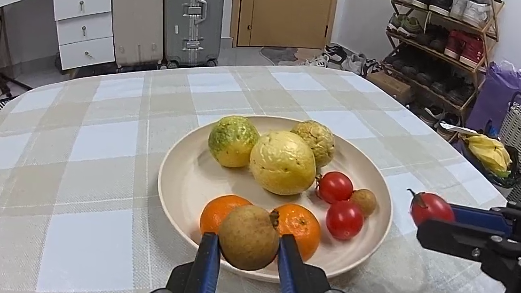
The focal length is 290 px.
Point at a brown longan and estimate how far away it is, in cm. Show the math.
Position in the image: (249, 238)
Edge pixels: (242, 205), (255, 270)
Size in pixels = √((255 − 242)² + (270 − 205)²) = 66 px
Physical size ≈ 2.9 cm
Depth = focal length × physical size / size in pixels = 290 × 2.9 / 66 = 12.7 cm
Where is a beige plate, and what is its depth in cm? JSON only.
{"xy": [181, 182], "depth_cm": 28.8}
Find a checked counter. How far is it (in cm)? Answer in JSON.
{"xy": [67, 173], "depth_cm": 29.2}
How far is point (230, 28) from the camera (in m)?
2.411
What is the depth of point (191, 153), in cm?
31.8
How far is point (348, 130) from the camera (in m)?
0.432
